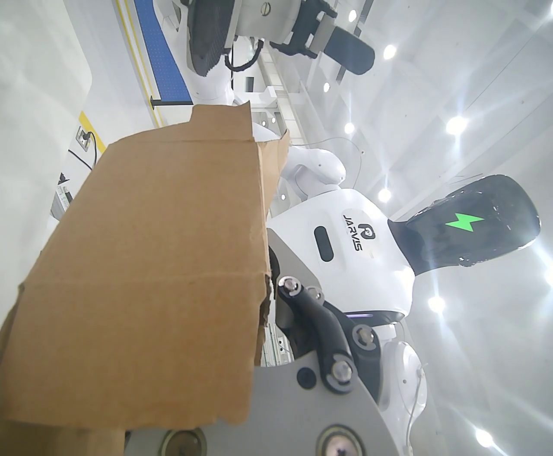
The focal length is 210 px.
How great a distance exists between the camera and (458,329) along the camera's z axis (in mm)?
3332

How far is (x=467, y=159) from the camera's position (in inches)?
127.20

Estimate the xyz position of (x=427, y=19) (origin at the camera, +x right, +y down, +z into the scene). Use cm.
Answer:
(279.2, -363.8, 308.2)

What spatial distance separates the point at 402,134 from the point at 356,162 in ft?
3.527

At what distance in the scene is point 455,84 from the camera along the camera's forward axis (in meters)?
3.081

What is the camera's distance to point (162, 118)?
129.52 inches

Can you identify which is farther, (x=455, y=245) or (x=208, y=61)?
(x=455, y=245)

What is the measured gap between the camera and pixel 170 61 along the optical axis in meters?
2.461

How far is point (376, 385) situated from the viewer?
0.064m

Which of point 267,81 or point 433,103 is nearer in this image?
point 433,103

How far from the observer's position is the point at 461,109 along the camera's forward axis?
10.244 feet

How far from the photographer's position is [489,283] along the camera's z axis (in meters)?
2.927

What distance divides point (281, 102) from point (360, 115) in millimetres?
2780

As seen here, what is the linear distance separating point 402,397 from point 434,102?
4841mm

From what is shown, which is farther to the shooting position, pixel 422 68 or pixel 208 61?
pixel 422 68

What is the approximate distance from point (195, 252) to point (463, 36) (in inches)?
202.77

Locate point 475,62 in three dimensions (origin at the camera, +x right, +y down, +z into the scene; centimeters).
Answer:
(325.2, -260.4, 276.2)

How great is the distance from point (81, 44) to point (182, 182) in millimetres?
2212

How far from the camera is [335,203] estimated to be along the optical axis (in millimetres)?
410

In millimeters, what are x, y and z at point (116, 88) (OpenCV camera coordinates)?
(-1399, -1356, 1837)

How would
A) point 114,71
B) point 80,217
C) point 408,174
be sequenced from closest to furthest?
point 80,217, point 114,71, point 408,174

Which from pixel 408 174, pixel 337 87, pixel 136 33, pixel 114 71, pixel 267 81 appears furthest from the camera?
pixel 267 81

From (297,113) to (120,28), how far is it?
5.262m
